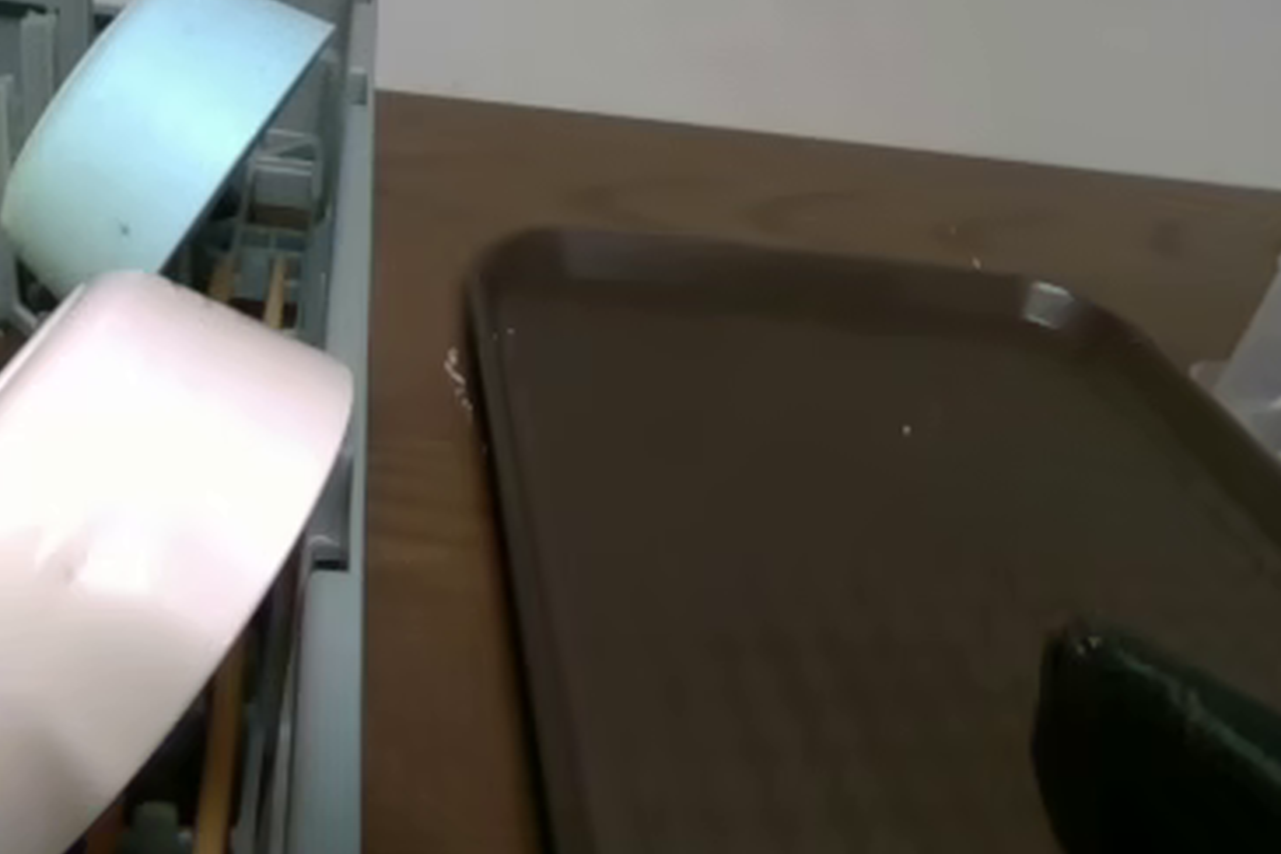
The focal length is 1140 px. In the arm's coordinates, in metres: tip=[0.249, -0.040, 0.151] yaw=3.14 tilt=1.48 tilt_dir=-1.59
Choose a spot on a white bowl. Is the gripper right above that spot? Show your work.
White bowl: at (78, 544)
Going straight down, the gripper lands: below the image
Error right in the image ~ -0.050 m
Error up in the image ~ 0.055 m
Image right, in the arm's axes = (cos(yaw), sin(yaw)) = (cos(3.14), sin(3.14)) = (-1.000, 0.002)
Image up, in the arm's axes = (-sin(yaw), cos(yaw)) = (-0.002, -1.000)
Move = error right * image right + error up * image up = -0.050 * (-1.000, 0.002) + 0.055 * (-0.002, -1.000) = (0.050, -0.055) m
Goal = tip + move = (0.249, -0.040) + (0.050, -0.055) = (0.299, -0.095) m
Distance to move = sqrt(0.050**2 + (-0.055)**2) = 0.074 m
Lined up (within 0.02 m)? 0.074 >= 0.02, so no
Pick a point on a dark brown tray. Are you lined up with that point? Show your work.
Dark brown tray: at (855, 463)
Going straight down, the gripper lands: below the image
Error right in the image ~ 0.161 m
Error up in the image ~ 0.243 m
Image right, in the arm's axes = (cos(yaw), sin(yaw)) = (cos(3.14), sin(3.14)) = (-1.000, 0.002)
Image up, in the arm's axes = (-sin(yaw), cos(yaw)) = (-0.002, -1.000)
Move = error right * image right + error up * image up = 0.161 * (-1.000, 0.002) + 0.243 * (-0.002, -1.000) = (-0.161, -0.243) m
Goal = tip + move = (0.249, -0.040) + (-0.161, -0.243) = (0.088, -0.283) m
Distance to move = sqrt((-0.161)**2 + (-0.243)**2) = 0.291 m
Lined up (within 0.02 m)? 0.291 >= 0.02, so no
